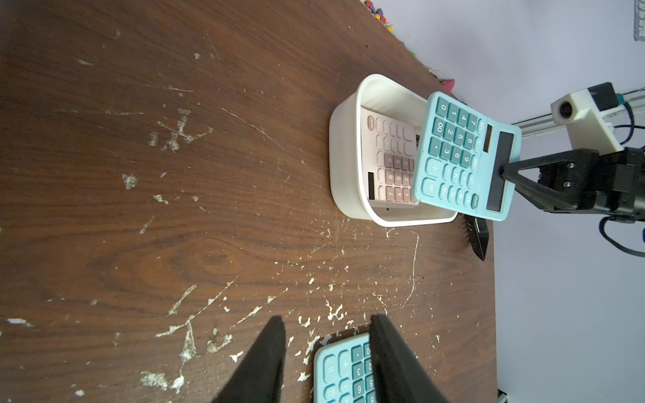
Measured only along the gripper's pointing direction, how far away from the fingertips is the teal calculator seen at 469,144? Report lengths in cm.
20.1

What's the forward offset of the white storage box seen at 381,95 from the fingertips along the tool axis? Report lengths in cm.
25.1

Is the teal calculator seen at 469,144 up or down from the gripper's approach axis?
up

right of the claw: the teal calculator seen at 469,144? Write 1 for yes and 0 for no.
1

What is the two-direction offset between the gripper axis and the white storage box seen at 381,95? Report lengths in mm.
73 to the right, 67 up

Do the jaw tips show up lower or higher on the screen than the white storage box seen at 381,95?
lower

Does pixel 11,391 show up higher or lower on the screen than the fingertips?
lower

